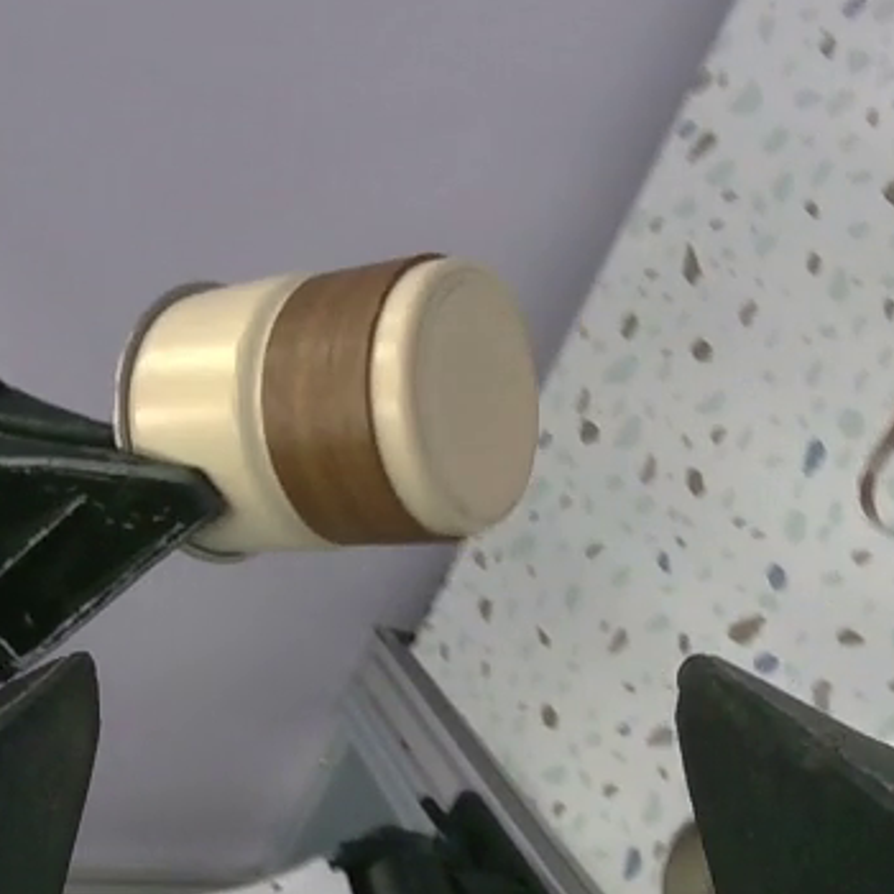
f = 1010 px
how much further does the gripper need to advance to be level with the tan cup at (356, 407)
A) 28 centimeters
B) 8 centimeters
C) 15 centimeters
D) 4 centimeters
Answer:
B) 8 centimeters
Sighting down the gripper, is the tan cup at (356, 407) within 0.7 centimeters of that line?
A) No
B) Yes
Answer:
A) No
